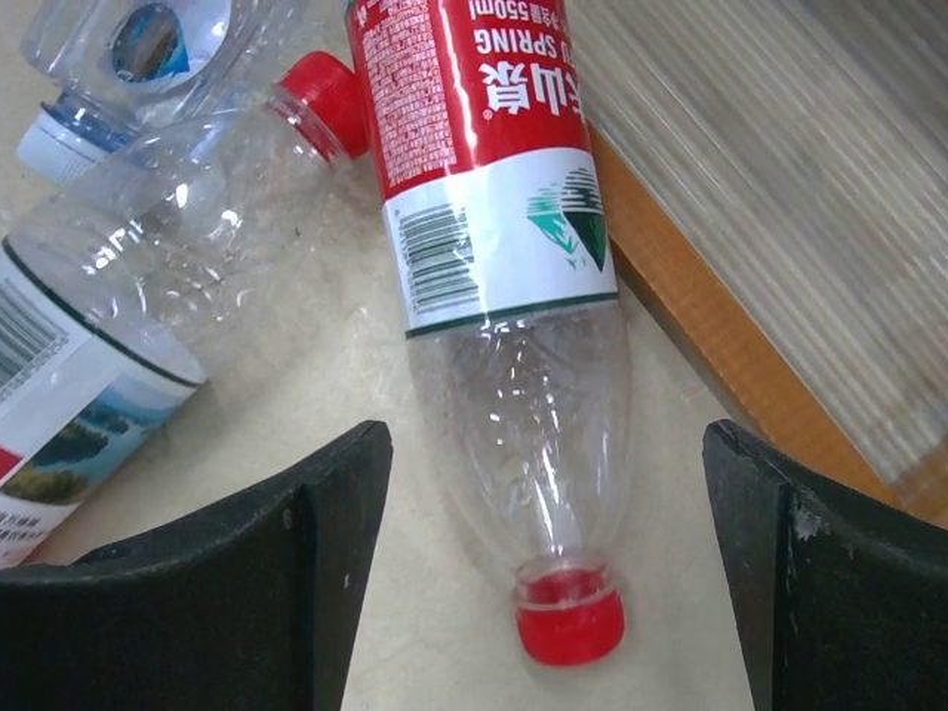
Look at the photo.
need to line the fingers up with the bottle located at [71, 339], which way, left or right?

Left.

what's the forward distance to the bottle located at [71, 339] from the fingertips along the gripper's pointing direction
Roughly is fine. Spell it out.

Two centimetres.

